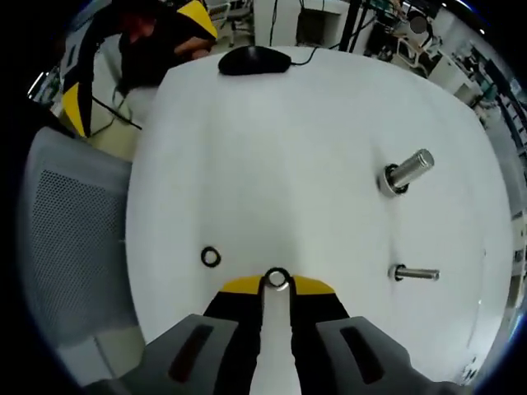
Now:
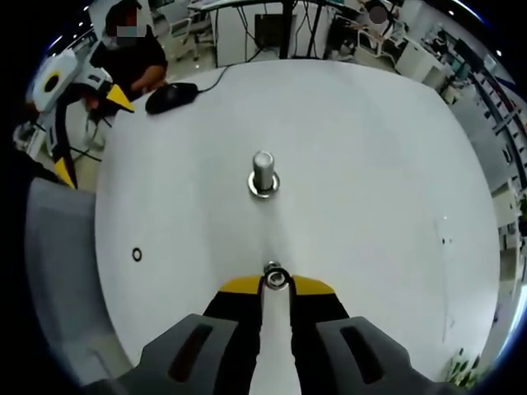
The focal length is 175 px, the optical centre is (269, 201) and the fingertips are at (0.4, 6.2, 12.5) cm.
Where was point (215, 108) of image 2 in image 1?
[304, 84]
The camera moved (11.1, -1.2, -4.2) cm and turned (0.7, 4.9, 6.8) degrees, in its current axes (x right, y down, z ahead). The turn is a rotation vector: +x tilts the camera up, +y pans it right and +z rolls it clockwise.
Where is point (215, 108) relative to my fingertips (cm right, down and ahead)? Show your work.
Match in image 1: (304, 84)
Lens distortion: too large to triangulate
Depth by eye ≈ 24.8 cm
Right of the camera ≈ -8.9 cm
Down from the camera ≈ -15.2 cm
Offset = (right, down, depth) − fingertips = (-8.9, -15.2, 24.8) − (0.4, 6.2, 12.5) = (-9.3, -21.4, 12.3) cm
Between the fingers? no
